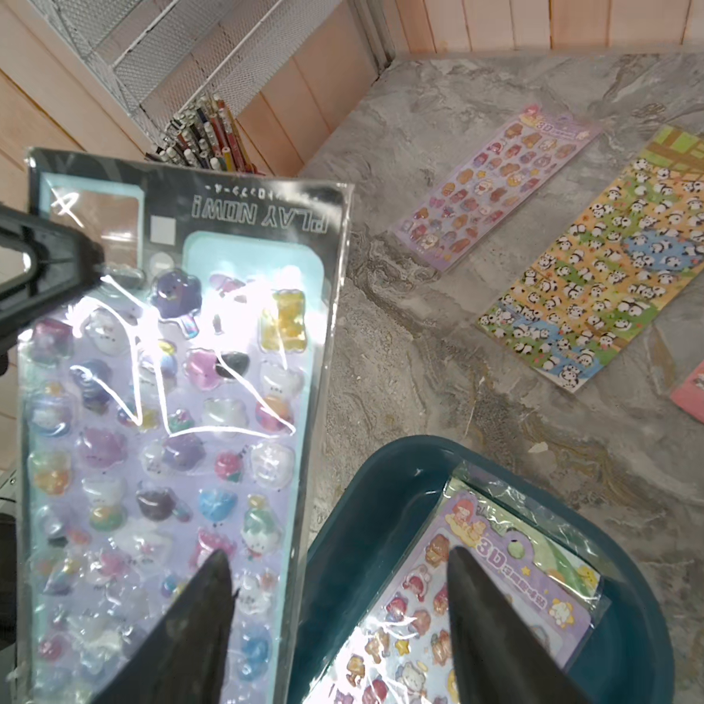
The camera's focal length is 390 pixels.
Which way and how far, on each of its three axes, should the hand travel to reach the purple sticker sheet at pixel (178,427)? I need it in centimeters.
Answer: 5.0cm left, 1.4cm up and 3.4cm forward
How should I move, left or right, to get my gripper in line with the dark teal storage box at pixel (386,481)?
Answer: Right
how far in front of the tool tip is the dark teal storage box at pixel (386,481), along the approach
I need it in centimeters.
Answer: 13.8cm
